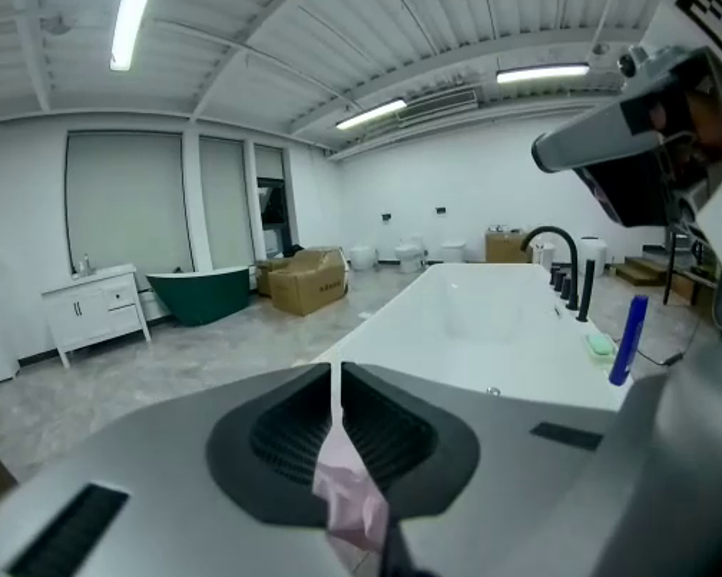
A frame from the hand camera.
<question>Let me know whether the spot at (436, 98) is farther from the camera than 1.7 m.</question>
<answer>yes</answer>
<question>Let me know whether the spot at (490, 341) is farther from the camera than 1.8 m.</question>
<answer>no</answer>
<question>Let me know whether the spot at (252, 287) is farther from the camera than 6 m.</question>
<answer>no</answer>
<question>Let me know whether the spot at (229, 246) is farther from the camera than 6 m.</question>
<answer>no</answer>
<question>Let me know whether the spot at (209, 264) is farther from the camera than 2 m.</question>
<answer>yes</answer>
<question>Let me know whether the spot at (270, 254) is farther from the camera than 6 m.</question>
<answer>no</answer>
